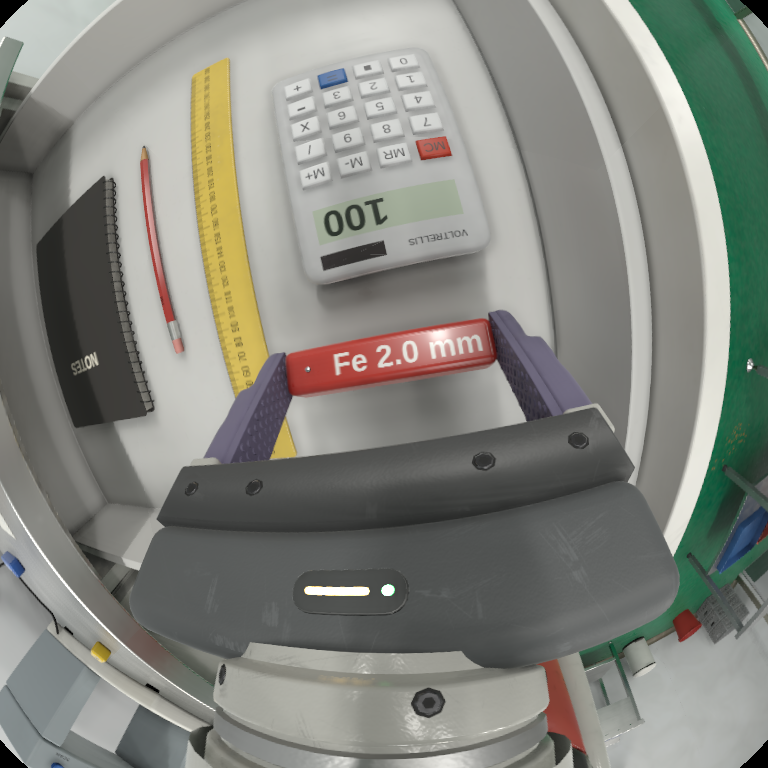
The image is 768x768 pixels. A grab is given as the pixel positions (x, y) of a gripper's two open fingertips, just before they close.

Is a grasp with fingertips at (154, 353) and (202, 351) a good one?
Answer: No

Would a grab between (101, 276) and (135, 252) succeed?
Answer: No

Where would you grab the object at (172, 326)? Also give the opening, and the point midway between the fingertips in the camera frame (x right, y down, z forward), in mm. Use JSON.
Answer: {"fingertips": [[133, 240], [178, 214]], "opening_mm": 51, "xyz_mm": [-167, -114, 167]}

